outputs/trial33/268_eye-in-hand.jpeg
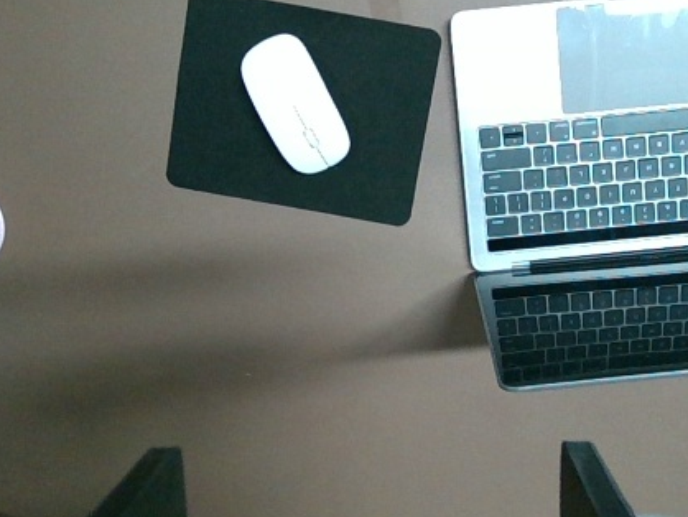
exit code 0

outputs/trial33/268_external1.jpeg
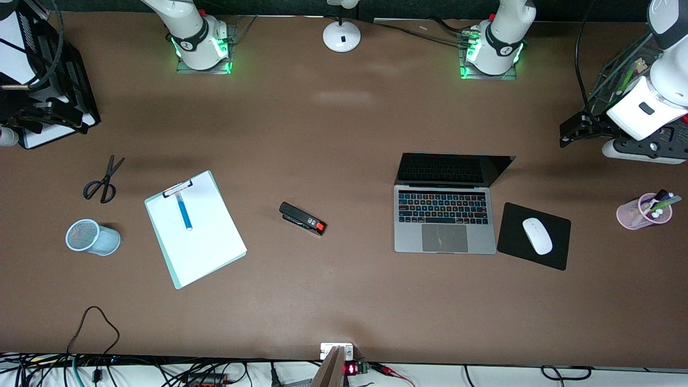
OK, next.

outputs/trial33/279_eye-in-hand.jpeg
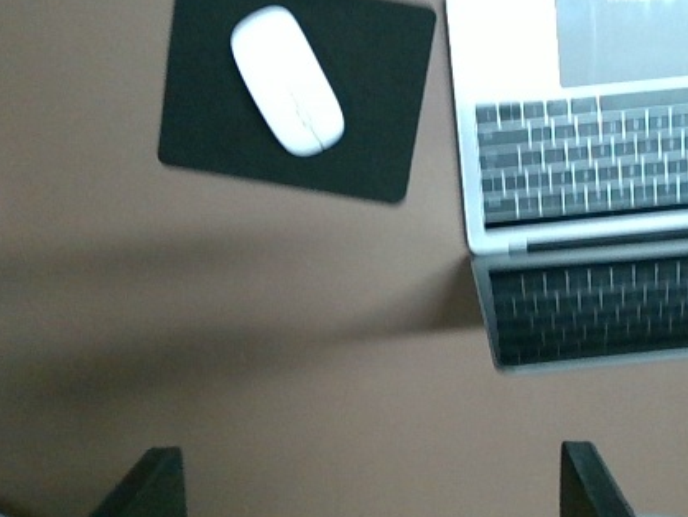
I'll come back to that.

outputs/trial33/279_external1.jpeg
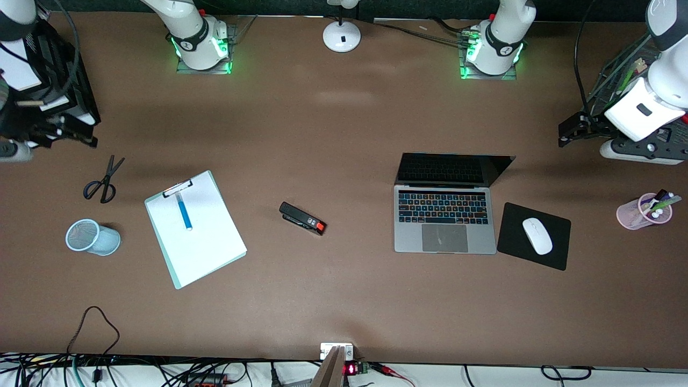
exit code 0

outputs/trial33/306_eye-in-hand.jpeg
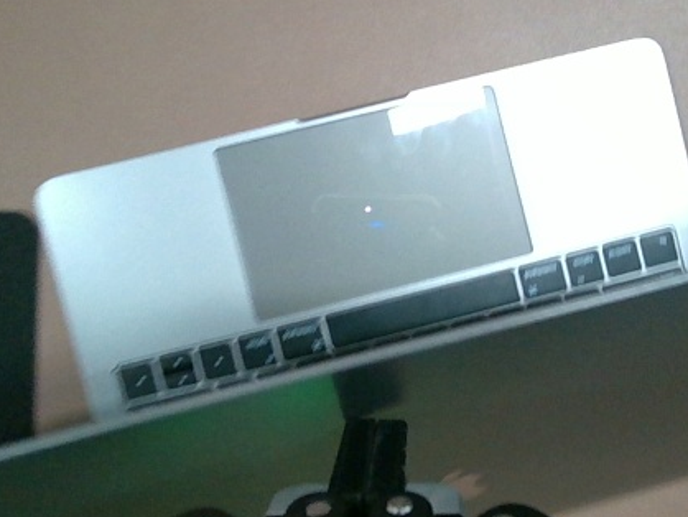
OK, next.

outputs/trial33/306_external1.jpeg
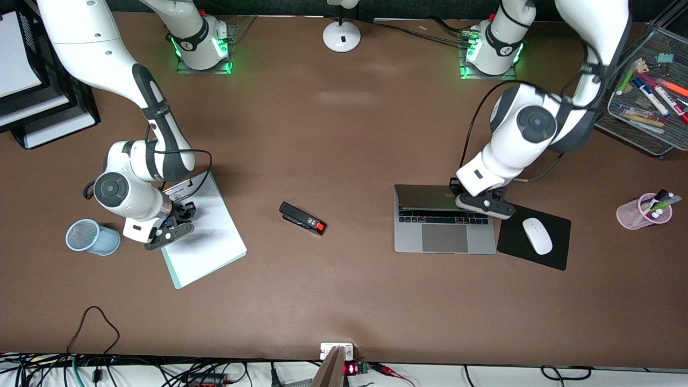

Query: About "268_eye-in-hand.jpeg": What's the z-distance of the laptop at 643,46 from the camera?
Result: approximately 47.4 centimetres
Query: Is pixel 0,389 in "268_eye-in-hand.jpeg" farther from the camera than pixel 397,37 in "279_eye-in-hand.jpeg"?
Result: yep
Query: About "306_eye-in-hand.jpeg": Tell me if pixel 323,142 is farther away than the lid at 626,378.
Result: yep
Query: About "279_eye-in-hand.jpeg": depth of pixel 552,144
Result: approximately 49.2 centimetres
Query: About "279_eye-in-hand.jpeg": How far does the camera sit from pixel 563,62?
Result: approximately 47.6 centimetres
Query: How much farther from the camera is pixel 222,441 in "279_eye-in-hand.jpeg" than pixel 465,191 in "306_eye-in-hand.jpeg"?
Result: 29.2 centimetres
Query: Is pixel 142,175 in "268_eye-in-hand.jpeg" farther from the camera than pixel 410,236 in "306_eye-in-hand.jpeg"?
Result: yep
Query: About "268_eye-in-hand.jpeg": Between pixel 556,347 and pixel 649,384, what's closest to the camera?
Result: pixel 556,347
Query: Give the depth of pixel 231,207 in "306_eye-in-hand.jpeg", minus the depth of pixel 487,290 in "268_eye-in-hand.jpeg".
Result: -18.6 centimetres
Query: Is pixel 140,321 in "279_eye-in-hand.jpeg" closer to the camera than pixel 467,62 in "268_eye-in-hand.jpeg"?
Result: nope
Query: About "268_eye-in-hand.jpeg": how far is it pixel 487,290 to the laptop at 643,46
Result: approximately 23.1 centimetres
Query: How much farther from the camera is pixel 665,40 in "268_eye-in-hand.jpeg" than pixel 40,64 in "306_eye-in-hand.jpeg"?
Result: 15.7 centimetres
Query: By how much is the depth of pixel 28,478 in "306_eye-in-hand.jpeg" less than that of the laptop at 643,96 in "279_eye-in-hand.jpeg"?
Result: 30.4 centimetres
